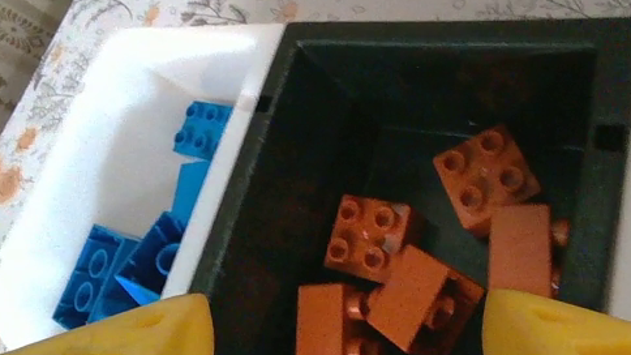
Would you say the orange-brown legos at (423, 294) is left or right of the gripper?
right
Would you say the black tray at (442, 33) is left or right of the gripper?
right
Would the hand remain short of the orange-brown legos at (423, 294) following a 1.3 inches forward move along its axis? Answer yes or no.
Yes
how far is the black tray at (442, 33) in front of gripper along the direction its pointing
Measure in inches. Digits only.
3.4
Which direction, up or down in its own view, must the hand go to point right at the black tray at (442, 33)?
up
